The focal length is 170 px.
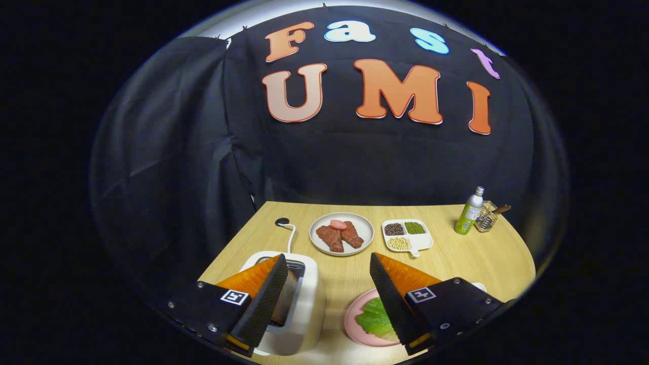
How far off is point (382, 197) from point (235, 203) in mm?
764

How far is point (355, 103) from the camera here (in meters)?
0.57

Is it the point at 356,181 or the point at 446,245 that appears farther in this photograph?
the point at 356,181

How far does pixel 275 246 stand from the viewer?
448mm

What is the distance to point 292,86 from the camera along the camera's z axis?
22.77 inches

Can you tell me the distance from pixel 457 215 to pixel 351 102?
0.69 m

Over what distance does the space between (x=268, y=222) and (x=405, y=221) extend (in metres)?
0.49

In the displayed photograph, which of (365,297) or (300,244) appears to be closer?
(365,297)

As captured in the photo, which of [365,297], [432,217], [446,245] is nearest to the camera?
[365,297]

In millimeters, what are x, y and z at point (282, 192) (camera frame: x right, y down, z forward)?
(-257, 22, 891)

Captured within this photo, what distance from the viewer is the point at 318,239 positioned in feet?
1.55

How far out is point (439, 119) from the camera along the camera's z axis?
51.6cm

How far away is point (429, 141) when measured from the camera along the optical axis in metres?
0.58

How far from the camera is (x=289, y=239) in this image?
0.44 metres

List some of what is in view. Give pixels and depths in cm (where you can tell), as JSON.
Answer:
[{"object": "pink plate", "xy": [355, 324]}, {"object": "toaster", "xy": [299, 303], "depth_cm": 14.9}]

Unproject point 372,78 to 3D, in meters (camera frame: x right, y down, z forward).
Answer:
(0.170, -0.496, 0.494)

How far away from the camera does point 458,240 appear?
1.353 feet

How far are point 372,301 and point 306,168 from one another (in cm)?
67.3
